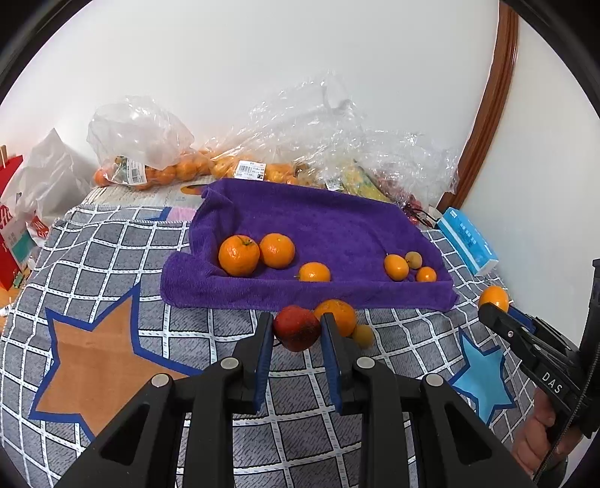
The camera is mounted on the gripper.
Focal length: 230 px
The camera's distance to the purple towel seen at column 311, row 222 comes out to 35.3 cm.
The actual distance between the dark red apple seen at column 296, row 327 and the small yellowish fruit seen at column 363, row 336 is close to 12.3 cm.
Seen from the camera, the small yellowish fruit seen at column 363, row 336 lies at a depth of 20.7 cm.
